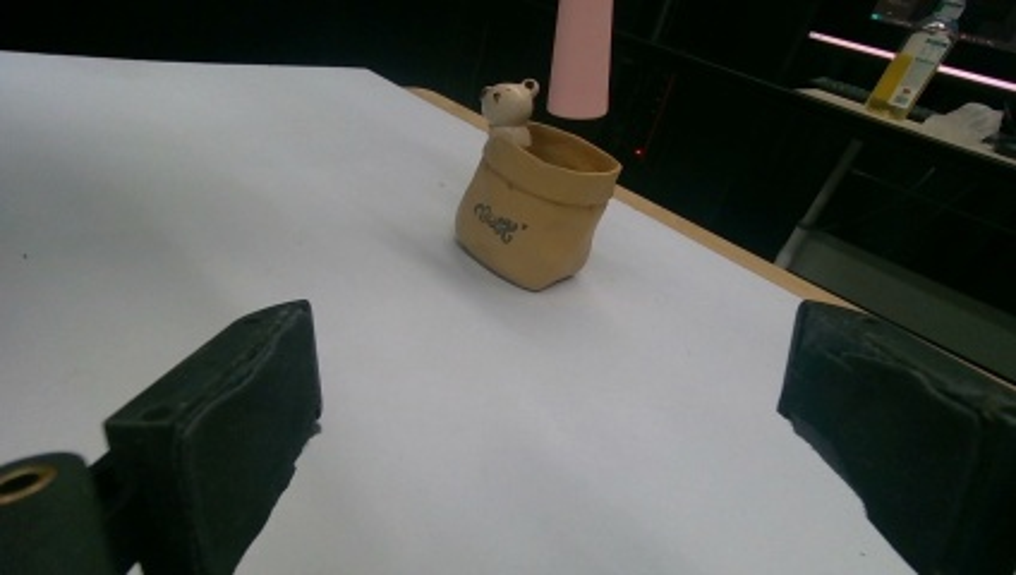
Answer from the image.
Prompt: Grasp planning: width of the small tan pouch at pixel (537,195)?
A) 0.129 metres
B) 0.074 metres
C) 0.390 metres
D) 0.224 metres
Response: B)

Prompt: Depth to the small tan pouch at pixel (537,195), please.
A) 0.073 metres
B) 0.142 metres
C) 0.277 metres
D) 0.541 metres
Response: C)

